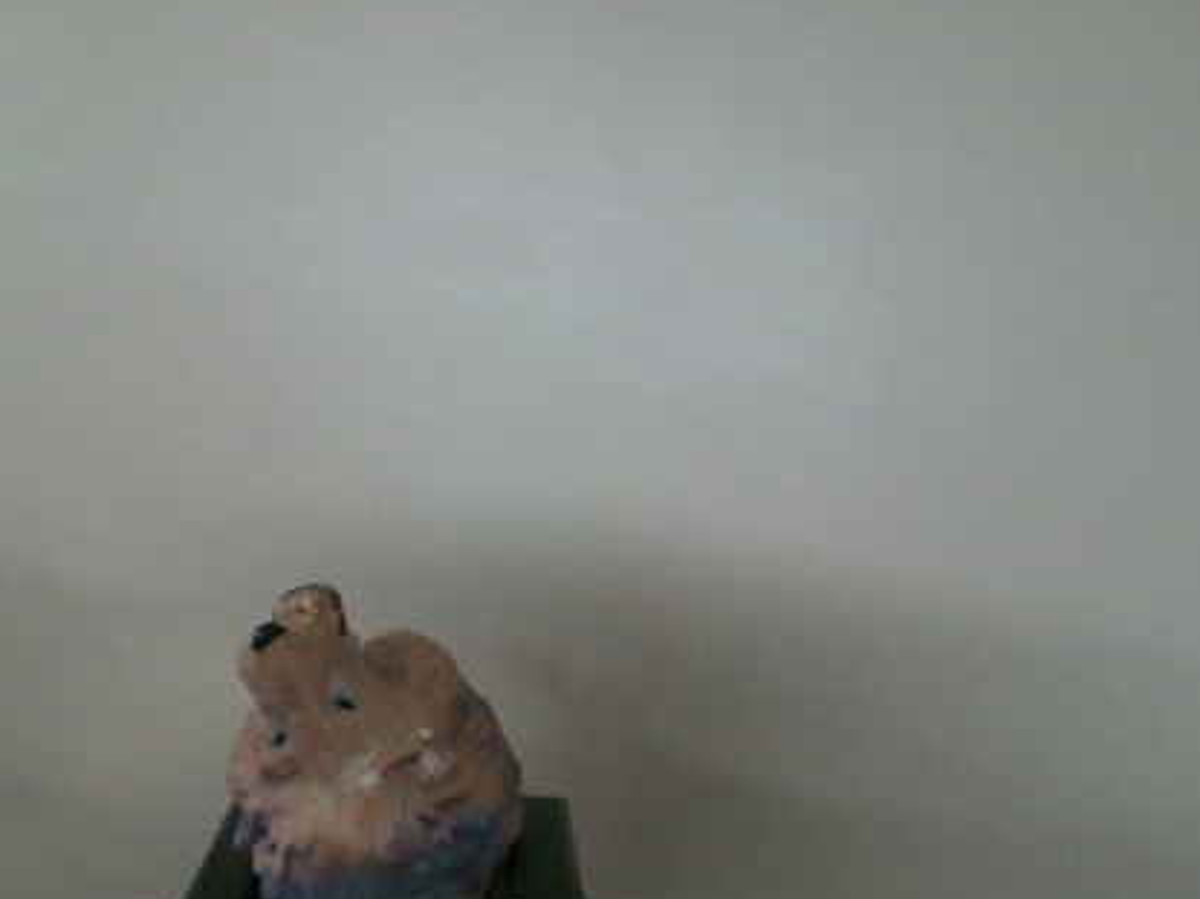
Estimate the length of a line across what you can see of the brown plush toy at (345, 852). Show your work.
Actual size ~ 3.2 cm
Endpoints: (253, 852), (507, 852)
Size in pixels = 507 - 253 = 254 px
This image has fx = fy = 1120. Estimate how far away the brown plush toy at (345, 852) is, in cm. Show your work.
Distance = focal length * actual size / size in pixels = 1120 * 3.2 / 254 = 14.1 cm
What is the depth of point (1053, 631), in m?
0.28
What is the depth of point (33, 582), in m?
0.32
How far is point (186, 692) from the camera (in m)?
0.31
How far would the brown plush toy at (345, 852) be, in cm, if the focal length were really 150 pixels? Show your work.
Distance = focal length * actual size / size in pixels = 150 * 3.2 / 254 = 1.9 cm
